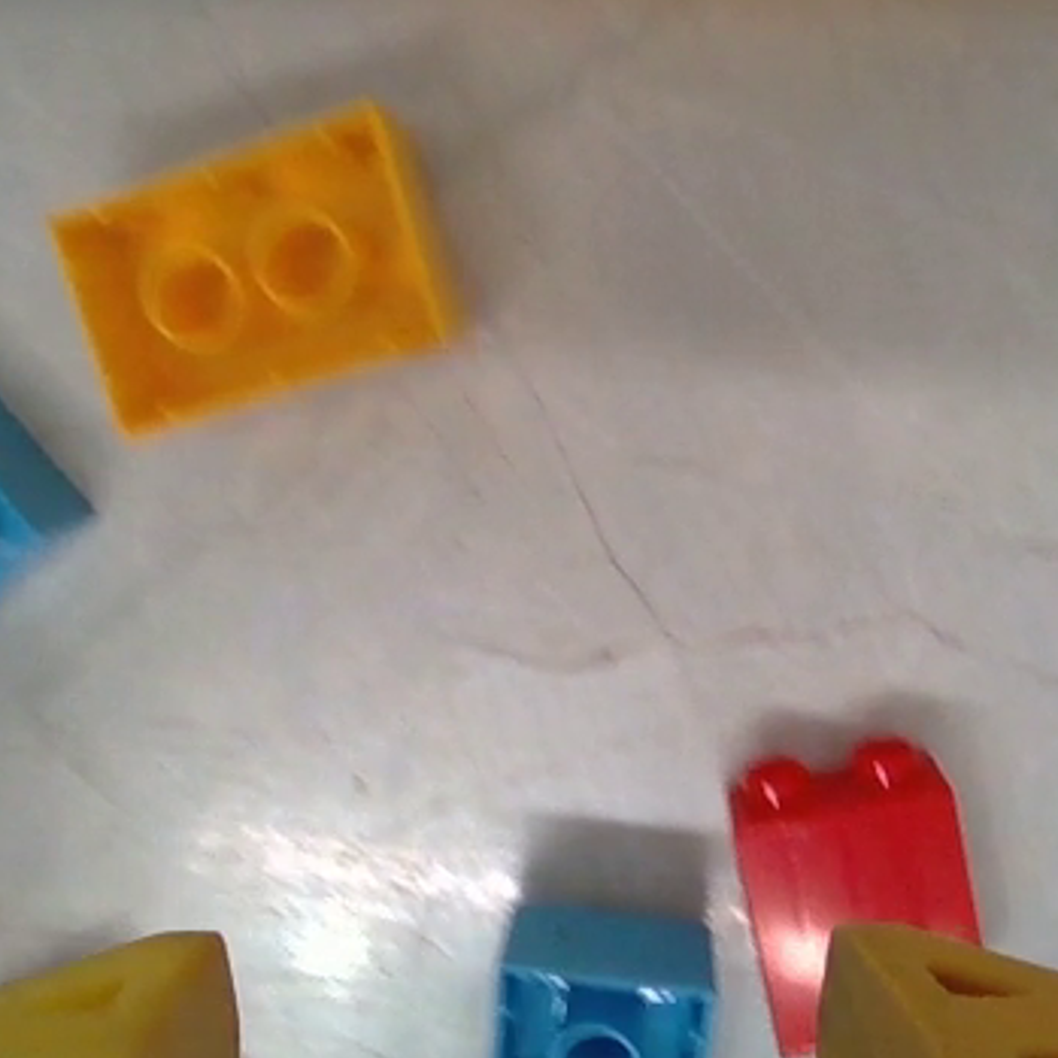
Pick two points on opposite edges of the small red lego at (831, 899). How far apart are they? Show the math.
Actual size ≈ 3.1 cm
Endpoints: (748, 915), (968, 875)
Size in pixels = √((968 - 748)² + (915 - 875)²) = 224 px
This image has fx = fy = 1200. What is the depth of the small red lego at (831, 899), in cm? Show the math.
Depth = focal length · actual size / size in pixels = 1200 · 3.1 / 224 = 16.6 cm
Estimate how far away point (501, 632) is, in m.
0.185
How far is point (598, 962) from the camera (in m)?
0.172
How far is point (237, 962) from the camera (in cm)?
20.2
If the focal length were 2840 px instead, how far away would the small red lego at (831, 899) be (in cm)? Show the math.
Depth = focal length · actual size / size in pixels = 2840 · 3.1 / 224 = 39.3 cm
